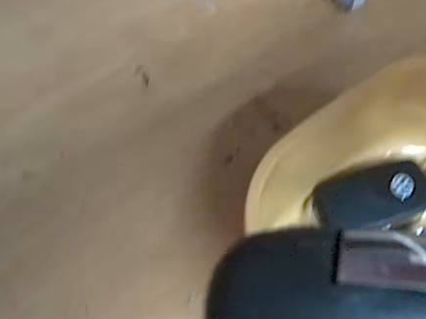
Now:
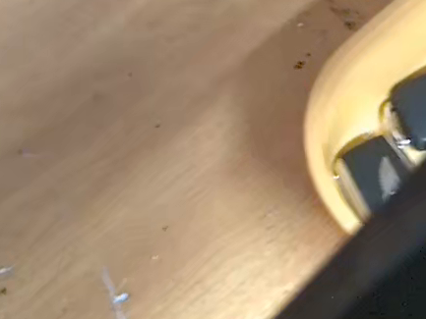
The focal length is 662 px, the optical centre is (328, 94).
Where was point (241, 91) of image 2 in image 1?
[171, 179]
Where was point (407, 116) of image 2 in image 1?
[328, 211]
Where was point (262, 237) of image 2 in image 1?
out of view
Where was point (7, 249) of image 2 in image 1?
out of view
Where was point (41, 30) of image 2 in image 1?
out of view
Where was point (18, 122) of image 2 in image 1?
out of view
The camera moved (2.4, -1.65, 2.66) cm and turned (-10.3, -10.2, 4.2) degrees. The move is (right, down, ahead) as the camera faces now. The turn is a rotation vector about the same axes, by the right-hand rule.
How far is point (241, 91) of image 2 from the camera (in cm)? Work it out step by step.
In image 1: (171, 179)
Lens distortion: small, but non-square pixels can throw off triangulation
Depth ≈ 33.0 cm
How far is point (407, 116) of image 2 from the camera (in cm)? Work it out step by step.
In image 1: (328, 211)
Lens distortion: small, but non-square pixels can throw off triangulation
Depth ≈ 28.2 cm
